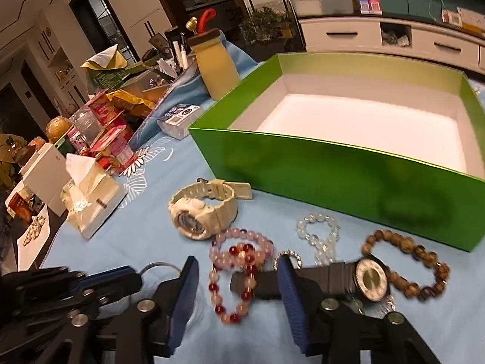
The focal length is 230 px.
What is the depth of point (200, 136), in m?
0.213
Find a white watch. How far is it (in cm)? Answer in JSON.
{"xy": [197, 220], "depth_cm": 19.3}
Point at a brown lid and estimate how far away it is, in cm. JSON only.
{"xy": [214, 32], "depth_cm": 33.3}
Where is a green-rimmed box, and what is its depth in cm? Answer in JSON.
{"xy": [388, 140], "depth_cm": 21.2}
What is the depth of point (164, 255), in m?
0.220
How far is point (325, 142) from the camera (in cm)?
13.7
